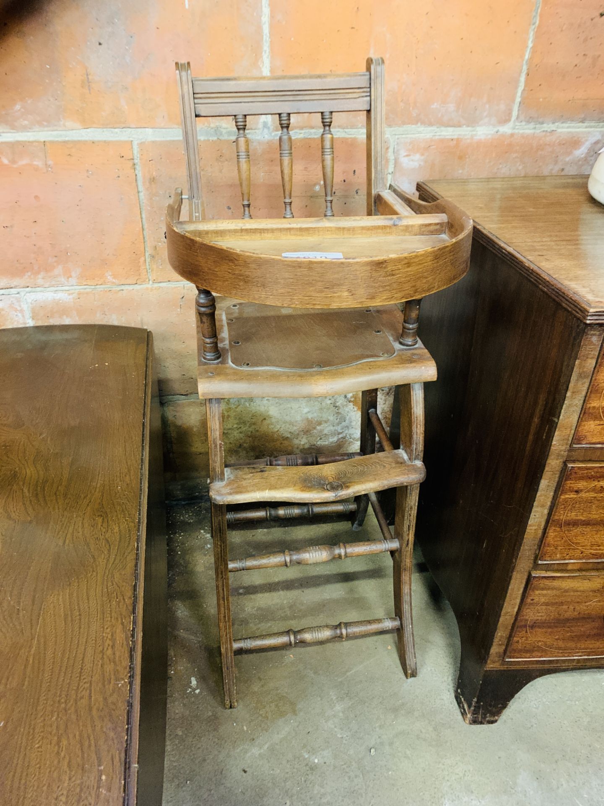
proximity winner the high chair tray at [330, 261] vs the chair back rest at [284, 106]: The high chair tray
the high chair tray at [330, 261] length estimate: 0.40 meters
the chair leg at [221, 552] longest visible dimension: 0.54 meters
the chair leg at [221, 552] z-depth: 1.29 meters
